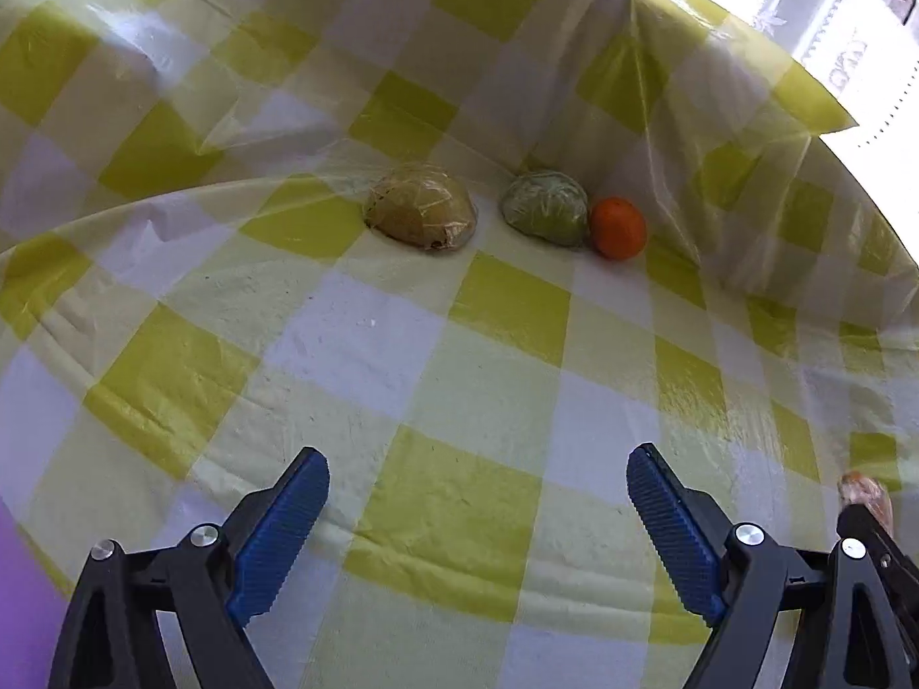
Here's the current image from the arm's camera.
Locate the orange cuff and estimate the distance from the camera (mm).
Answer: Can't see any orange cuff.
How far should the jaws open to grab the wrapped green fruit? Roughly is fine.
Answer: Approximately 55 millimetres.
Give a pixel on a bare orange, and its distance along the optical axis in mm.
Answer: x=618, y=227, 241 millimetres
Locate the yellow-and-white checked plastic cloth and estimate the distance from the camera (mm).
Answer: x=511, y=367, 176 millimetres
